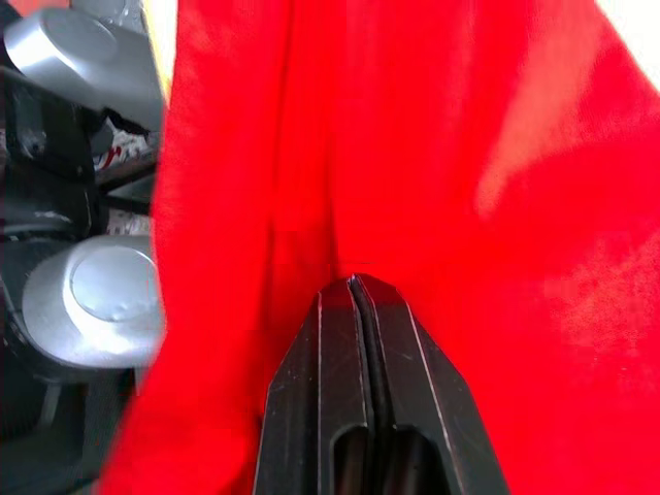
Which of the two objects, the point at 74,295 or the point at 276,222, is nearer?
the point at 276,222

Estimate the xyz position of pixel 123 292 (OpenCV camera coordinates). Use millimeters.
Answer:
(-129, 30, 250)

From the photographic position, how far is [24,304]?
244 millimetres

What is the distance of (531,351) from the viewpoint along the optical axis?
90 mm

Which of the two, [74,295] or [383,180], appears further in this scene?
[74,295]

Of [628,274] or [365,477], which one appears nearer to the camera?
[365,477]

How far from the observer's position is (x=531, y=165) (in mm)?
92

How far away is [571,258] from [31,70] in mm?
402

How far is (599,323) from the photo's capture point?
88mm

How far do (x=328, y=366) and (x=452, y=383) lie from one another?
0.020 metres

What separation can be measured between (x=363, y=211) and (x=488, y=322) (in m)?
0.039

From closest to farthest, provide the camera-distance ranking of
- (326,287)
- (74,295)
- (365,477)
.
(365,477), (326,287), (74,295)

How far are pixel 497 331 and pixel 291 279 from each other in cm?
4.9

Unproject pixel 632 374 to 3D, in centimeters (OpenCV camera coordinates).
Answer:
(6.5, 2.8, 8.5)

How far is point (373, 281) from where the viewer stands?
0.084 meters

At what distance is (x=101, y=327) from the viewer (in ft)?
0.780

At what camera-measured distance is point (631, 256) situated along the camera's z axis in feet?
0.289

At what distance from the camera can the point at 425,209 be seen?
97 mm

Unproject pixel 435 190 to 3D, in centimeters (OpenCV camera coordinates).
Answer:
(2.5, -1.3, 9.6)

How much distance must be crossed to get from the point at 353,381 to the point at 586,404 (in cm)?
6.0

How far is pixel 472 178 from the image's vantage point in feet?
0.311

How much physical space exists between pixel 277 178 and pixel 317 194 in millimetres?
10

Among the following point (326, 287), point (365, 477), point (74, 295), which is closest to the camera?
point (365, 477)
